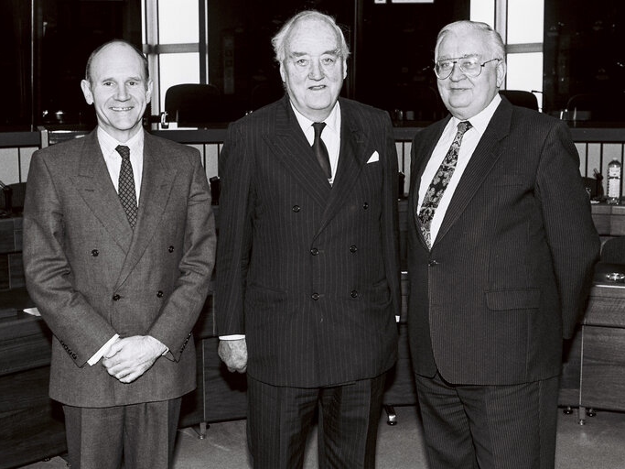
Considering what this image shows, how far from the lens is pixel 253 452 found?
7.38ft

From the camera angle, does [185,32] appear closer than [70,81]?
No

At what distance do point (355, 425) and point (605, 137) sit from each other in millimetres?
3396

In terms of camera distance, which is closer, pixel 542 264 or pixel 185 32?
pixel 542 264

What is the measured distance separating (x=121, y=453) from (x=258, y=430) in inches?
13.6

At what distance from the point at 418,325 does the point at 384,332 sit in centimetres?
12

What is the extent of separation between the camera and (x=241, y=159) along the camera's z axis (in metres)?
2.15

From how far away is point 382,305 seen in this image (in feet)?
7.23

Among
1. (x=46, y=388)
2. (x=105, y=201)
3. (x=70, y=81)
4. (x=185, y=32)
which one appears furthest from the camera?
(x=185, y=32)

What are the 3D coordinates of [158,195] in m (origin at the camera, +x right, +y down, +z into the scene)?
(-0.37, -0.09, 2.08)

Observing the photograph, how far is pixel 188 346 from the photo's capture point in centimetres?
217

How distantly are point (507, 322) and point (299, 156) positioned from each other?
2.17 feet

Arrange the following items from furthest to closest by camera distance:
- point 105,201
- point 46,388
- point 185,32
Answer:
1. point 185,32
2. point 46,388
3. point 105,201

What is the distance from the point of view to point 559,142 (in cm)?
211

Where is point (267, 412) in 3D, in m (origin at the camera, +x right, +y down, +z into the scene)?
(-0.11, 0.45, 2.19)

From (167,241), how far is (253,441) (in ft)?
1.88

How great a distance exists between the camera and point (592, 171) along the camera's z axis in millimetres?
5039

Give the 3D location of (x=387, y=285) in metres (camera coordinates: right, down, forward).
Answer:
(0.19, 0.13, 2.25)

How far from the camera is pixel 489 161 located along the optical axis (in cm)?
214

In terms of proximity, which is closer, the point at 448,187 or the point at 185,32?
the point at 448,187

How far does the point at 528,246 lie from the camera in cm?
214

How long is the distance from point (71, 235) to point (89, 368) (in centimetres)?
32

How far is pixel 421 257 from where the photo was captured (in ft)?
7.31
